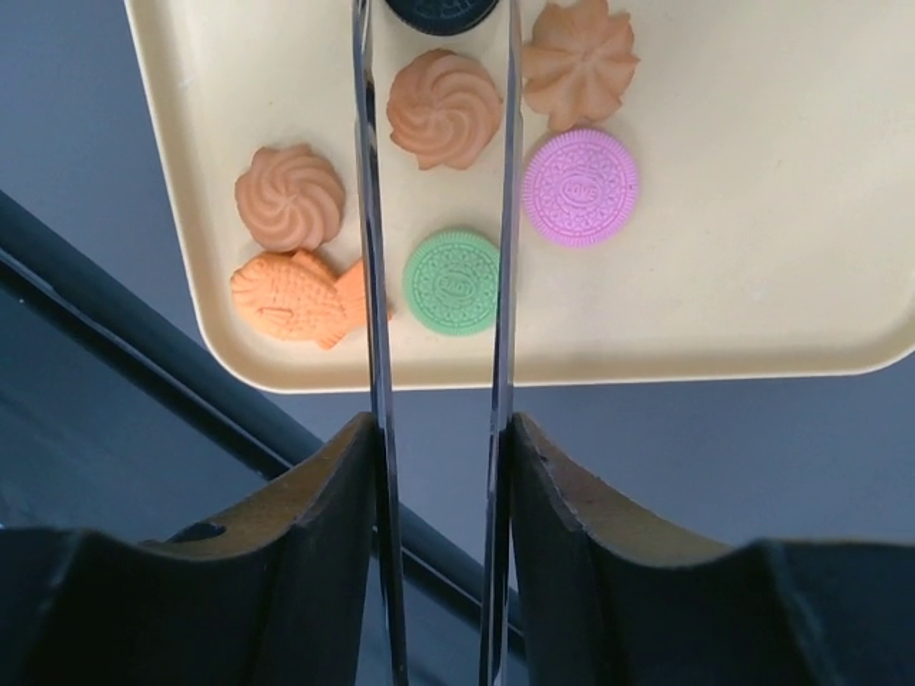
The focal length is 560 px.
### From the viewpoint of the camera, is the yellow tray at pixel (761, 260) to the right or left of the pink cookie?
Right.

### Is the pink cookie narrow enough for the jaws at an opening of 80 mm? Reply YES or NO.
YES.

